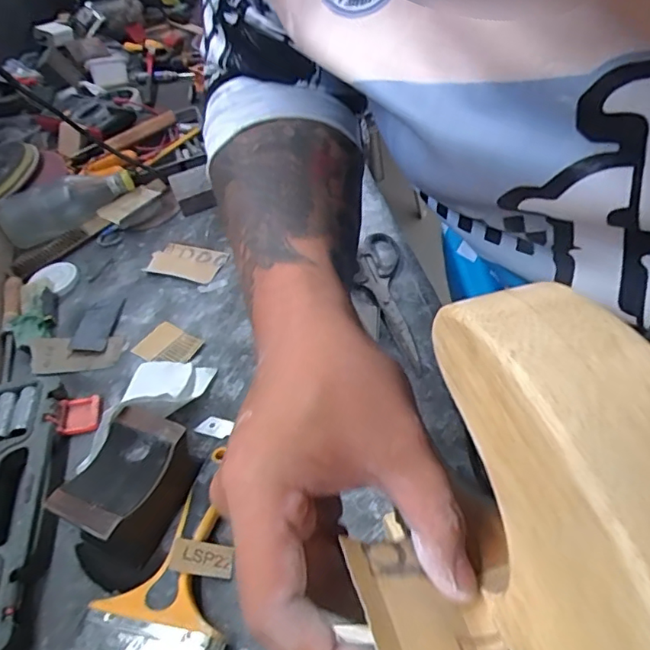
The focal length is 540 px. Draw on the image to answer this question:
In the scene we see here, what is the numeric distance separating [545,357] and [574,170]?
0.06 metres

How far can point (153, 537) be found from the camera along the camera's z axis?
42.1 cm

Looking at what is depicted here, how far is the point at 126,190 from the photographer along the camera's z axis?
2.396 feet

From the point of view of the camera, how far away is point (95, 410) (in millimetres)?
504

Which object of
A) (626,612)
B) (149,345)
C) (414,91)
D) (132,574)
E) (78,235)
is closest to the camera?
(626,612)

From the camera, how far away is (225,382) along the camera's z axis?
51.5 cm

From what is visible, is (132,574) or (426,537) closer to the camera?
(426,537)

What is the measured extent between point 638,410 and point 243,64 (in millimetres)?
281

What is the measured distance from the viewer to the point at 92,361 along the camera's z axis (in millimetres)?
558

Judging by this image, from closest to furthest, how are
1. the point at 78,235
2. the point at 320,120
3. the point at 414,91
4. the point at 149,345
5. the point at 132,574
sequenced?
the point at 414,91
the point at 320,120
the point at 132,574
the point at 149,345
the point at 78,235

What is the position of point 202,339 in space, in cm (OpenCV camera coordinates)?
(-12.6, 1.5, 55.9)

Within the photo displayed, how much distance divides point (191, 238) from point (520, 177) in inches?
22.81

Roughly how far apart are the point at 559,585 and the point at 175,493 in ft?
1.18

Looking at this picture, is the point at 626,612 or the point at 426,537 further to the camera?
the point at 426,537

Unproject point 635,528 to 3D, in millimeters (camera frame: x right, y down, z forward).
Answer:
(60, 40, 106)

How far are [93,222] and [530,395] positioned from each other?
70.0 cm

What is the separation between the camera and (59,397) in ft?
1.67

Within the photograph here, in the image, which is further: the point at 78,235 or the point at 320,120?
the point at 78,235

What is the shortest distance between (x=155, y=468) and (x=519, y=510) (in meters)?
0.32

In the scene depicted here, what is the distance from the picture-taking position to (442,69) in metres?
0.17

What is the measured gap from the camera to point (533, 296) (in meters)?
0.15

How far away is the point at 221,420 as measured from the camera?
1.591ft

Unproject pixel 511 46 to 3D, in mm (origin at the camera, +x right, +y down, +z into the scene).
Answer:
(51, -76, 148)
